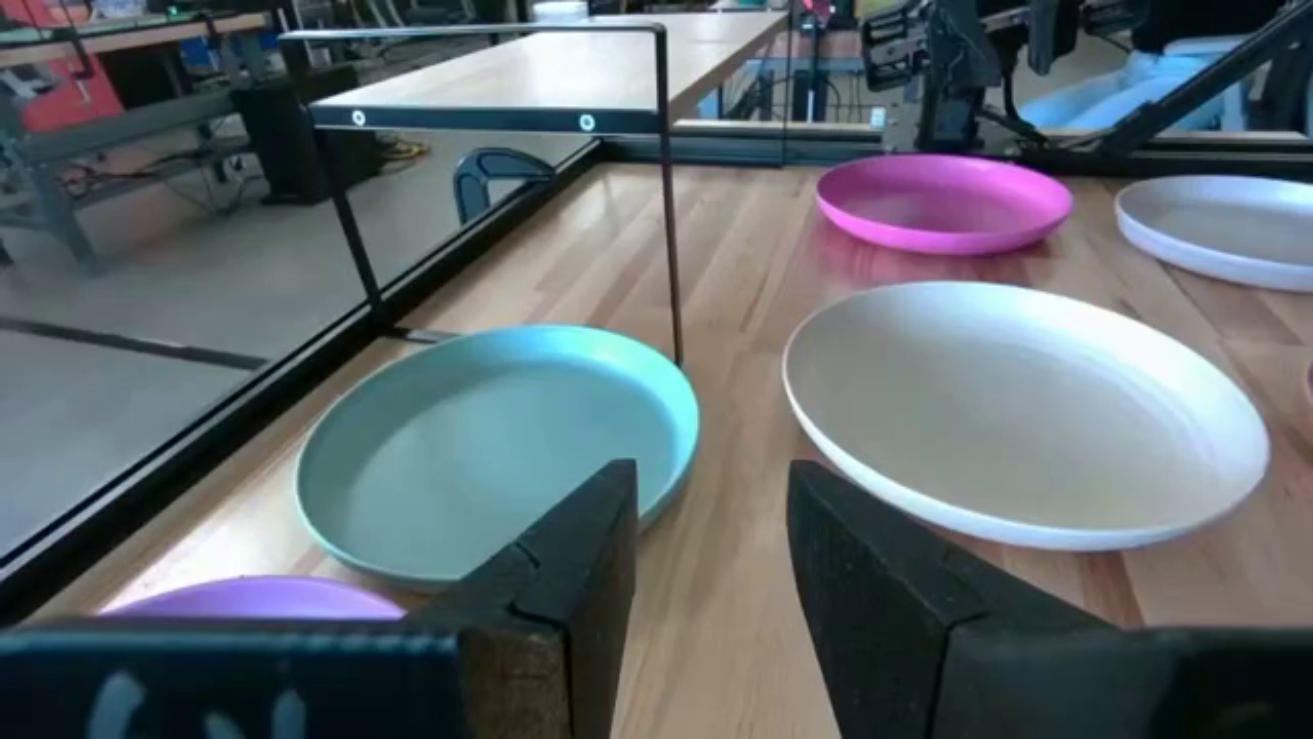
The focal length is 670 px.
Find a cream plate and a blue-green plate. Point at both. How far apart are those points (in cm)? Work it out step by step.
Cream plate: pixel (1026, 401), depth ≈ 34.0 cm
Blue-green plate: pixel (495, 444), depth ≈ 33.4 cm
Gap in the image plane ≈ 27.2 cm
Depth gap = 34.0 − 33.4 = 0.6 cm
Distance = √(gap in the image plane² + depth gap²) = √(27.2² + 0.6²) = 27.2 cm
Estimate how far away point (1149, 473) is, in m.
0.29
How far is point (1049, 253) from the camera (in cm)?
49.0
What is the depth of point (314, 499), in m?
0.29
